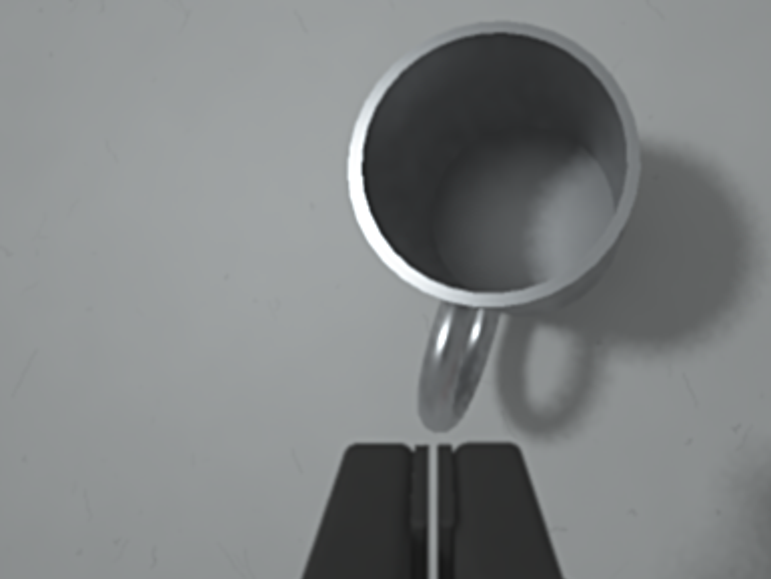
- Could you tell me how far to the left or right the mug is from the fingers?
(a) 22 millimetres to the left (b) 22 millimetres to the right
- b
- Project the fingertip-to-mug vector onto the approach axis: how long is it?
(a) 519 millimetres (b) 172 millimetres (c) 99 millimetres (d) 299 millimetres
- b
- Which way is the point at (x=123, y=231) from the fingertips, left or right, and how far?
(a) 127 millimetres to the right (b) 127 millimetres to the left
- b
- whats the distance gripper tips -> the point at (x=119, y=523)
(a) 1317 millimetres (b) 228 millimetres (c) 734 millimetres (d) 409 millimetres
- b
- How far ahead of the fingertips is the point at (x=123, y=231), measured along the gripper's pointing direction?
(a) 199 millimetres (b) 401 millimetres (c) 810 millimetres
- a
